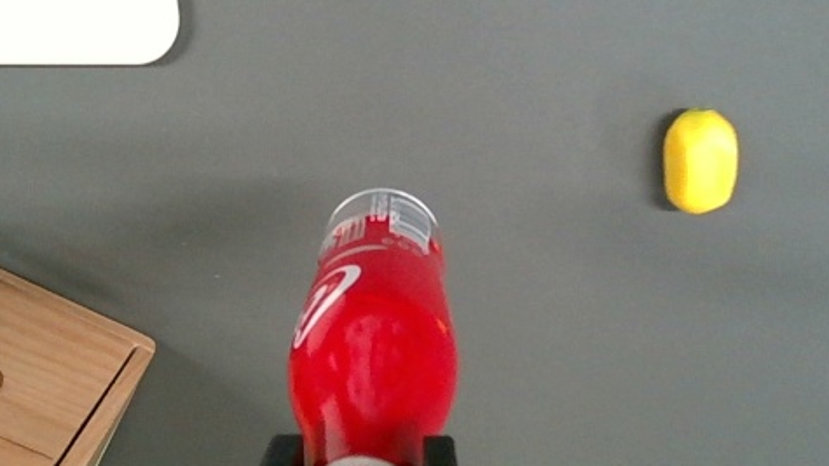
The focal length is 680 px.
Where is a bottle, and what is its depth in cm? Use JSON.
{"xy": [374, 351], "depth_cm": 17.5}
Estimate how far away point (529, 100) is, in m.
0.516
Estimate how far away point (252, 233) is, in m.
0.552
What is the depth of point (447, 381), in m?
0.187
